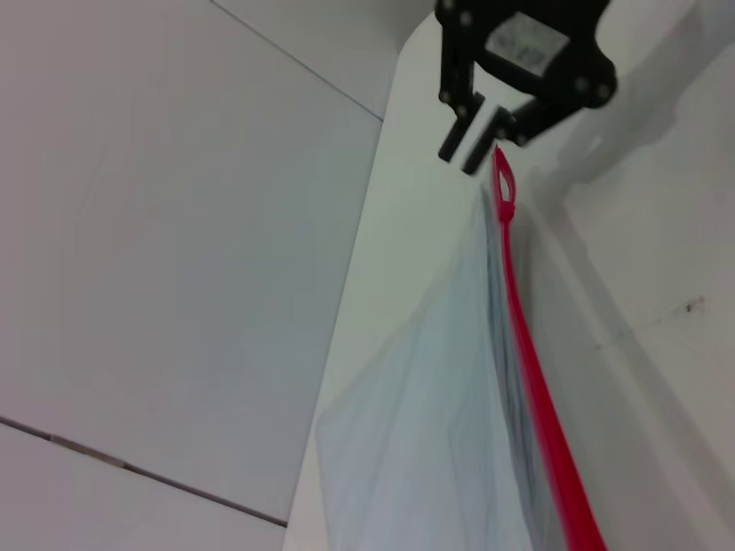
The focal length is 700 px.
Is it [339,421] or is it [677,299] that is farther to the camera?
[339,421]

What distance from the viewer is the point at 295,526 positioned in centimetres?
41.1

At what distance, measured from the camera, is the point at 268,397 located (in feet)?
1.426

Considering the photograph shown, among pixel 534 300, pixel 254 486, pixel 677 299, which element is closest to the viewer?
pixel 677 299

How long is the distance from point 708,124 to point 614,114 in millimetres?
62

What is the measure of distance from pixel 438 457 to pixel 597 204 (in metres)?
0.137

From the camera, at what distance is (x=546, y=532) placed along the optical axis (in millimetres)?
248

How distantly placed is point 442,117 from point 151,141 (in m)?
0.201

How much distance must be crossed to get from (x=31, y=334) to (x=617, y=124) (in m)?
0.308

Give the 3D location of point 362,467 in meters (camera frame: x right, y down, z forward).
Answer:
(0.001, 0.102, 0.377)

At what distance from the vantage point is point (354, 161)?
1.776 ft

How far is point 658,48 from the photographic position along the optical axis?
340 millimetres

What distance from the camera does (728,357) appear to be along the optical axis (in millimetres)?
226

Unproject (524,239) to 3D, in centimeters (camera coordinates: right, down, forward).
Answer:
(8.4, -2.0, 35.7)

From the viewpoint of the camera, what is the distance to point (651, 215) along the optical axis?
0.944ft

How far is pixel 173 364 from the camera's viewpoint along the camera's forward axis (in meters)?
0.402

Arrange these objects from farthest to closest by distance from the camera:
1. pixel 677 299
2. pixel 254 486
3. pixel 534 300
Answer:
1. pixel 254 486
2. pixel 534 300
3. pixel 677 299

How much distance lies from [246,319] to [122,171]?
0.115 meters

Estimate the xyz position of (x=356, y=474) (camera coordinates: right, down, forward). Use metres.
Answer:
(-0.002, 0.106, 0.378)

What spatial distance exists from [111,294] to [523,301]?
22.3 cm

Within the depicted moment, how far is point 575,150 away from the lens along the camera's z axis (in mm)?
357

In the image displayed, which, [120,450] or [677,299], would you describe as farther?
[120,450]

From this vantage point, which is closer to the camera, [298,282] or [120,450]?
[120,450]
